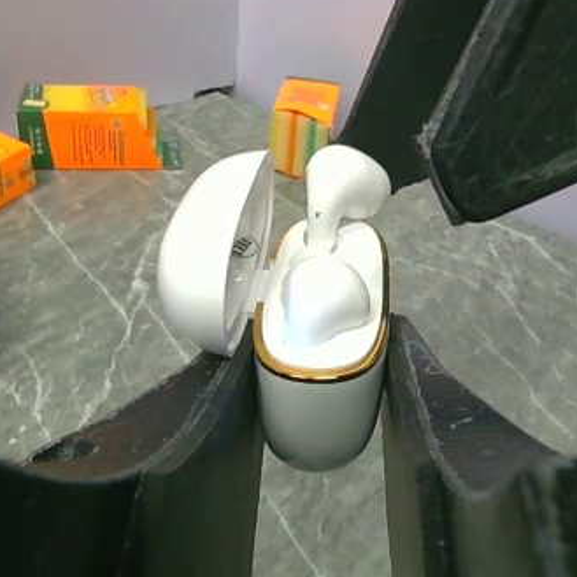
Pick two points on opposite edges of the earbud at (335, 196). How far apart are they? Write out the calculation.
Real span ≈ 1.4 cm
Edge pixels: (309, 165), (354, 218)
Span in the image = sqrt((354 - 309)^2 + (218 - 165)^2) = 70 px
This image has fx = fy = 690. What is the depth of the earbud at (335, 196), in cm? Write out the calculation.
Depth = focal length * real span / span in the image = 690 * 1.4 / 70 = 13.8 cm
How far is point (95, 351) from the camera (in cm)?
50.6
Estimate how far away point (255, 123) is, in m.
0.887
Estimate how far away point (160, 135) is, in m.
0.820
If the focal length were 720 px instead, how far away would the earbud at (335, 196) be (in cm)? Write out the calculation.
Depth = focal length * real span / span in the image = 720 * 1.4 / 70 = 14.4 cm
